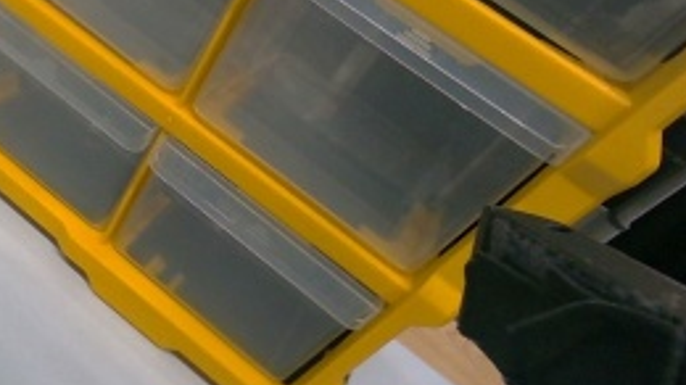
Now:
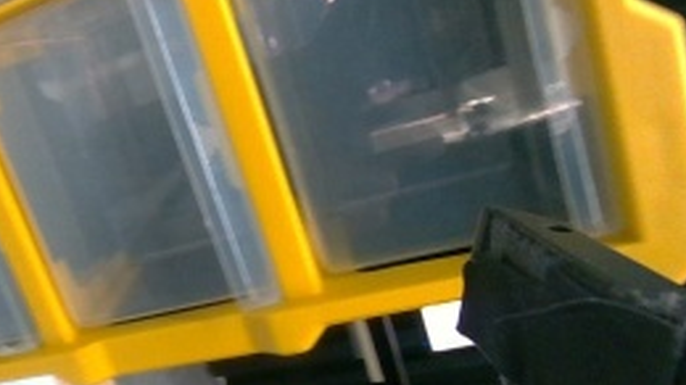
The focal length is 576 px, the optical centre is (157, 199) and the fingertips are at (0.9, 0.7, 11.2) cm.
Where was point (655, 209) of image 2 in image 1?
out of view
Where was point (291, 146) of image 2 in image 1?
out of view
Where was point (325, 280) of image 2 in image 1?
[631, 90]
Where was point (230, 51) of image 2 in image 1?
out of view
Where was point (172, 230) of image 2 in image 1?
[451, 157]
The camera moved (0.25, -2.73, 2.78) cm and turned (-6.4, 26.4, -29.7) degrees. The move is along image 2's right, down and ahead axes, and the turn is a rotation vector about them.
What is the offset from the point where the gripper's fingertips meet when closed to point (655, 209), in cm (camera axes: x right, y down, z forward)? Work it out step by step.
Same point in image 1: out of view, so can't triangulate
Depth by eye ≈ 14.5 cm
Right of the camera ≈ 12.7 cm
Down from the camera ≈ 0.3 cm
From the fingertips = (right, down, depth) − fingertips = (12.7, 0.3, 14.5) − (0.9, 0.7, 11.2) = (11.8, -0.4, 3.3) cm
Between the fingers? no
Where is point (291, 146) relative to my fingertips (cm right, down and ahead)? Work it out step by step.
Same point in image 1: out of view, so can't triangulate
Depth by eye ≈ 17.9 cm
Right of the camera = (x − centre x) × depth / focal length = (291 − 157) × 17.9 / 576 = 4.2 cm
Down from the camera = (y − centre y) × depth / focal length = (146 − 199) × 17.9 / 576 = -1.6 cm
From the fingertips = (right, down, depth) − fingertips = (4.2, -1.6, 17.9) − (0.9, 0.7, 11.2) = (3.3, -2.3, 6.7) cm
Between the fingers? no
